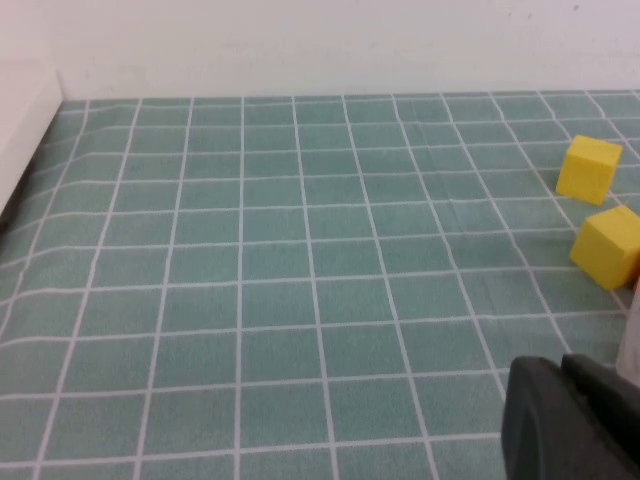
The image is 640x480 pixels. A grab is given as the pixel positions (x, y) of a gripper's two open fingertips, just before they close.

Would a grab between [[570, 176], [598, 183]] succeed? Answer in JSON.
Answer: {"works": false, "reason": "too_narrow"}

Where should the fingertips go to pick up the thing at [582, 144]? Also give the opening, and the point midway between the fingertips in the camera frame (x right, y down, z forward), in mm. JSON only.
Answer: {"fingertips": [[547, 170], [622, 190]], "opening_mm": 59, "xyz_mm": [210, -54, 494]}

